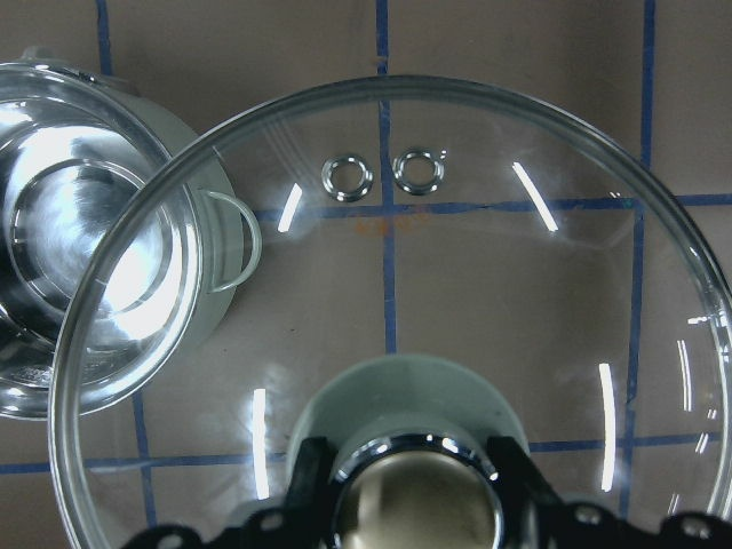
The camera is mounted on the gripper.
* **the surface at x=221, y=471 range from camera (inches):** 20.4
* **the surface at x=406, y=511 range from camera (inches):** 4.9
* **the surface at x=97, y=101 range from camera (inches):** 13.7
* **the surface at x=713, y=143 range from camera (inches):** 19.0
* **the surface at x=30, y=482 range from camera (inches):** 20.3
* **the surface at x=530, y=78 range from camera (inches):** 18.6
